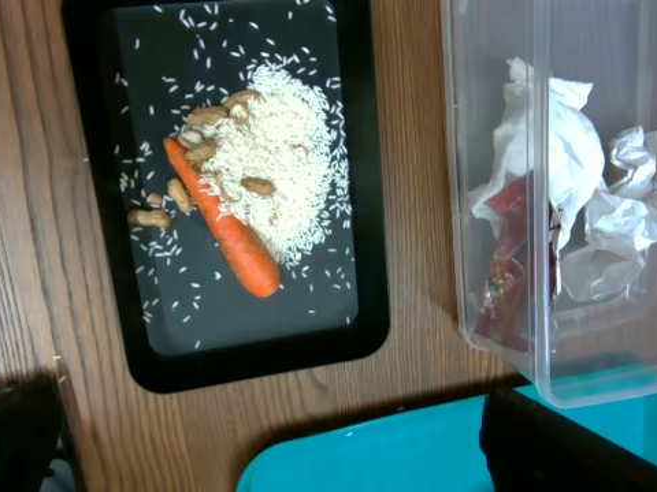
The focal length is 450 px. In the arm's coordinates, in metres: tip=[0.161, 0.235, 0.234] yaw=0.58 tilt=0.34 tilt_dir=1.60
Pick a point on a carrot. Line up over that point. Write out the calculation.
Carrot: at (251, 261)
Where the gripper would land: (212, 240)
Gap right in the image ≈ 0.026 m
Gap up in the image ≈ -0.013 m
Image right, in the arm's axes = (cos(yaw), sin(yaw)) = (cos(0.58), sin(0.58)) = (0.836, 0.548)
Image up, in the arm's axes = (-sin(yaw), cos(yaw)) = (-0.548, 0.836)
Move = gap right × image right + gap up × image up = 0.026 × (0.836, 0.548) + (-0.013) × (-0.548, 0.836) = (0.029, 0.003) m
Goal = tip + move = (0.161, 0.235) + (0.029, 0.003) = (0.190, 0.238) m
Length of the move = √(0.029² + 0.003²) = 0.029 m
Already lined up (within 0.02 m)? 0.029 ≥ 0.02, so no
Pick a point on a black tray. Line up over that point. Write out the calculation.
Black tray: at (248, 336)
Where the gripper would land: (212, 240)
Gap right in the image ≈ 0.028 m
Gap up in the image ≈ -0.077 m
Image right, in the arm's axes = (cos(yaw), sin(yaw)) = (cos(0.58), sin(0.58)) = (0.836, 0.548)
Image up, in the arm's axes = (-sin(yaw), cos(yaw)) = (-0.548, 0.836)
Move = gap right × image right + gap up × image up = 0.028 × (0.836, 0.548) + (-0.077) × (-0.548, 0.836) = (0.066, -0.049) m
Goal = tip + move = (0.161, 0.235) + (0.066, -0.049) = (0.227, 0.186) m
Length of the move = √(0.066² + (-0.049)²) = 0.082 m
Already lined up (within 0.02 m)? 0.082 ≥ 0.02, so no
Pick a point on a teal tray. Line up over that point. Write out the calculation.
Teal tray: at (409, 451)
Where the gripper would land: (212, 240)
Gap right in the image ≈ 0.171 m
Gap up in the image ≈ -0.193 m
Image right, in the arm's axes = (cos(yaw), sin(yaw)) = (cos(0.58), sin(0.58)) = (0.836, 0.548)
Image up, in the arm's axes = (-sin(yaw), cos(yaw)) = (-0.548, 0.836)
Move = gap right × image right + gap up × image up = 0.171 × (0.836, 0.548) + (-0.193) × (-0.548, 0.836) = (0.249, -0.068) m
Goal = tip + move = (0.161, 0.235) + (0.249, -0.068) = (0.410, 0.167) m
Length of the move = √(0.249² + (-0.068)²) = 0.258 m
Already lined up (within 0.02 m)? 0.258 ≥ 0.02, so no
